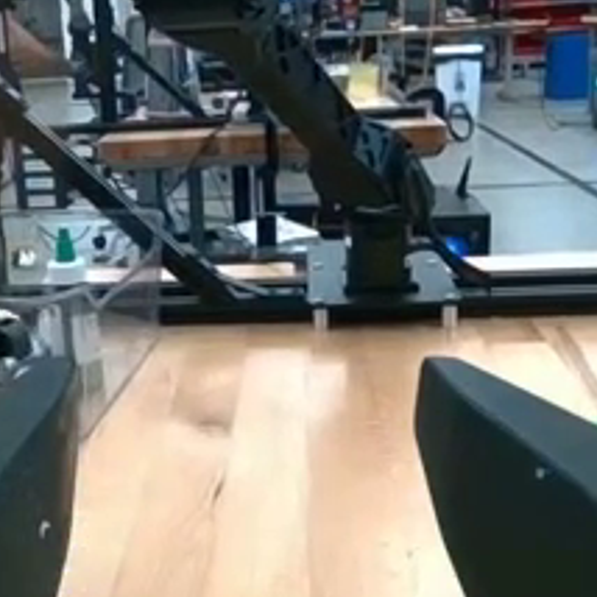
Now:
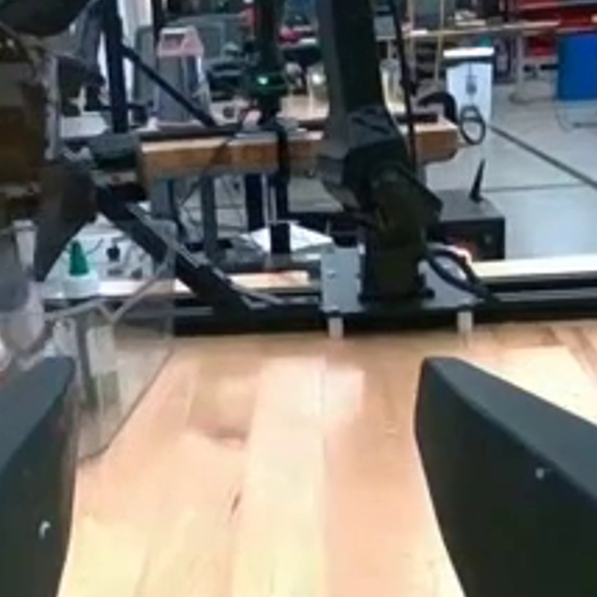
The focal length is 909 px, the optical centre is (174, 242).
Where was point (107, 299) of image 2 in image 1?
[92, 287]
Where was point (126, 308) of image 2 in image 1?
[112, 295]
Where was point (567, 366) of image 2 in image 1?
[550, 362]
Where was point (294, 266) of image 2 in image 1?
[280, 257]
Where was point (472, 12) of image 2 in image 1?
[463, 9]
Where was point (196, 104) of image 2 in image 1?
[185, 94]
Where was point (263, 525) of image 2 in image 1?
[244, 514]
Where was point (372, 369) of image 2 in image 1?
[356, 361]
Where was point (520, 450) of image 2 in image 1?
on the gripper
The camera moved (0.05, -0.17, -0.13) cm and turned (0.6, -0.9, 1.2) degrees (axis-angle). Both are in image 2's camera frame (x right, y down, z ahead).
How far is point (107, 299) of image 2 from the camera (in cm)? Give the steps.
Same point in image 1: (92, 287)
Lens distortion: small
With the camera's turn undone = (92, 287) rotated by (-0.6, 0.9, -1.2) degrees = (107, 298)
Disparity in y = 298 − 299 = -1 px, too small to triangulate
Depth by eye ≈ 63.5 cm
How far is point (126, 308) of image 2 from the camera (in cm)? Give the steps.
Same point in image 1: (112, 295)
Lens distortion: small
With the camera's turn undone = (112, 295) rotated by (-0.6, 0.9, -1.2) degrees = (128, 306)
Disparity in x = 128 − 126 = 2 px, too small to triangulate
Depth by eye ≈ 66.1 cm
